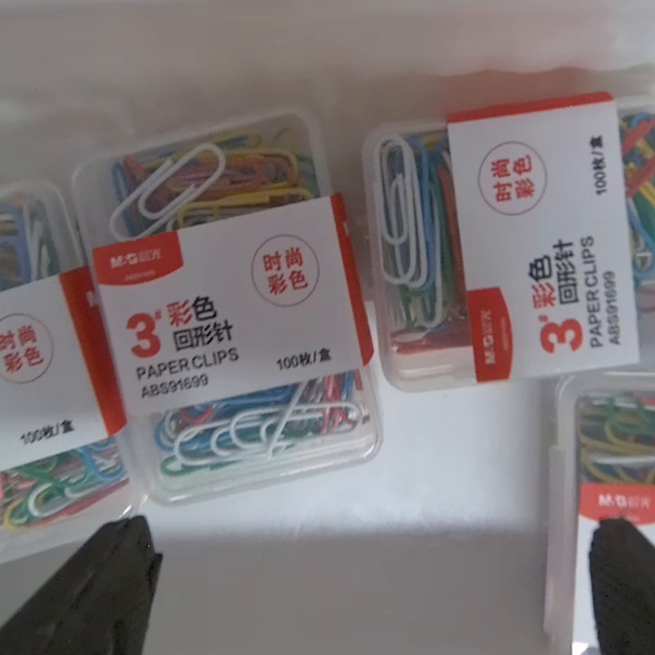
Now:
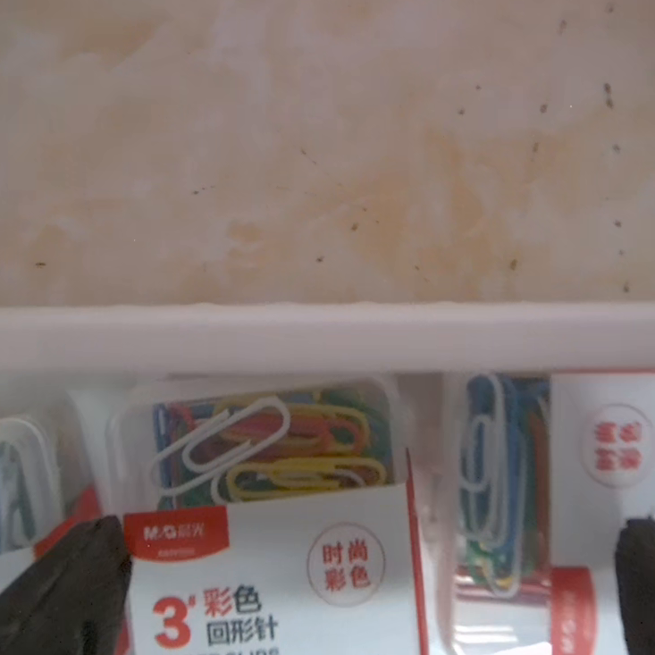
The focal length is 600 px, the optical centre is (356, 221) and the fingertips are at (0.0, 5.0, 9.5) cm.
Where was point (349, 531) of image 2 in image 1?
[285, 241]
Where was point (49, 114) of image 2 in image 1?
out of view
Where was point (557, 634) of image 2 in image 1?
[479, 350]
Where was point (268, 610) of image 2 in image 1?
[223, 316]
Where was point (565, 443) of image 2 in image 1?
[466, 183]
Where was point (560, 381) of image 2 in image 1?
[457, 129]
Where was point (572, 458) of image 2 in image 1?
[474, 195]
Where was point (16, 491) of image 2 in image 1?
[41, 244]
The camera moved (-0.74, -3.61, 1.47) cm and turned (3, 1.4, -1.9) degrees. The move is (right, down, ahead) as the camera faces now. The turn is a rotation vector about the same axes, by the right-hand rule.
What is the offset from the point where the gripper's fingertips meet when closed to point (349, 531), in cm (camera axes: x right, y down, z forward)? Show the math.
Same point in image 1: (285, 241)
Lens distortion: small
Without the rotation = (285, 241) rotated by (-3, -1.4, 1.9) degrees = (269, 270)
Shift in y = 270 - 531 = -261 px
Pixels from centre = 270 - 221 = 49 px
Depth = (focal length · move down - pixels from centre · move ahead) / shift = (600 · (-3.61) - 49 · 1.47) / (-261) = (-2166 - 72.03) / (-261) = -2238.03 / (-261) = 8.6 cm
Right of the camera ≈ -0.1 cm
Down from the camera ≈ 4.2 cm
Offset = (right, down, depth) - fingertips = (-0.1, 4.2, 8.6) - (0.0, 5.0, 9.5) = (-0.1, -0.8, -0.9) cm
Between the fingers? maybe
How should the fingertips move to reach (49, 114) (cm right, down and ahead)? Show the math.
Same point in image 1: out of view, so can't triangulate
Estimated depth ≈ 12.2 cm
Right of the camera ≈ -6.3 cm
Down from the camera ≈ -2.0 cm
Offset = (right, down, depth) - fingertips = (-6.3, -2.0, 12.2) - (0.0, 5.0, 9.5) = (-6.3, -7.0, 2.7) cm
Between the fingers? no
